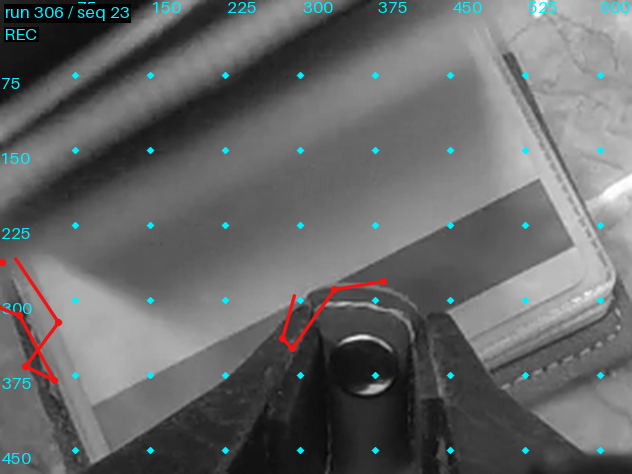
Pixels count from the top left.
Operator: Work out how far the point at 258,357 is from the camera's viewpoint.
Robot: 4.9 in
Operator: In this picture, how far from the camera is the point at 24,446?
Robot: 7.0 in
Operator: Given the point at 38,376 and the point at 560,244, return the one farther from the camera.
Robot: the point at 38,376
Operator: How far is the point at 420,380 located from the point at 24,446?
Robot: 3.7 in
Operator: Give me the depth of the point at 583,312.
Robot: 6.0 in
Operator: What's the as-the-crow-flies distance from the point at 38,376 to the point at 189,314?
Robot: 1.4 in
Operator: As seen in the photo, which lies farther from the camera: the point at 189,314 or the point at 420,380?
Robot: the point at 189,314
